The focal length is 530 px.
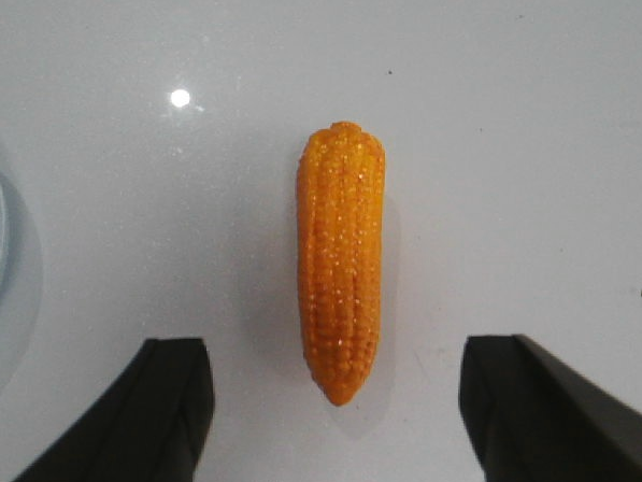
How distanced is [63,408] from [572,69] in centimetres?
34.4

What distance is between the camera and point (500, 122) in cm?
31.5

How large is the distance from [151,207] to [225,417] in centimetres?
12.0

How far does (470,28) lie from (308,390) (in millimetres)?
239

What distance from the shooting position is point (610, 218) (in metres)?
0.30

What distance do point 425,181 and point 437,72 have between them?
0.07 meters

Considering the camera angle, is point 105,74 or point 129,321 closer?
point 129,321

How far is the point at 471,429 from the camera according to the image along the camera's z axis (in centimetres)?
10.6

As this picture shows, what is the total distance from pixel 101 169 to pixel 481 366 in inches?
10.22

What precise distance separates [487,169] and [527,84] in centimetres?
6.3

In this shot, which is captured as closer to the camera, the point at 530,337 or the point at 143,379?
the point at 143,379

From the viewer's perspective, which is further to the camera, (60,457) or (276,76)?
(276,76)

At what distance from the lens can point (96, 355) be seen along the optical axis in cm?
27.4

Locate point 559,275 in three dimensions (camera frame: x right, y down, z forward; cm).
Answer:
(13.1, 1.9, 29.1)

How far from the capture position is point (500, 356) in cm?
10.3

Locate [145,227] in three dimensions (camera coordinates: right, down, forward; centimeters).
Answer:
(-9.6, -0.7, 29.2)

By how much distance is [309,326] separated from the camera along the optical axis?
247 millimetres

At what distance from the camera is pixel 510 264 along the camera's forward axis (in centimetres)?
29.2

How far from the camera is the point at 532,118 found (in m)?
0.32

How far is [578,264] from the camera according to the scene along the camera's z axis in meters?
0.29

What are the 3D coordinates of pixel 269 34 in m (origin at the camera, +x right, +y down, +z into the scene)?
(-0.032, -0.127, 0.326)

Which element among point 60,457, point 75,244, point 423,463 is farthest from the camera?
point 75,244

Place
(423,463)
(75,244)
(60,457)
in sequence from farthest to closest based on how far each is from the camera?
(75,244)
(423,463)
(60,457)
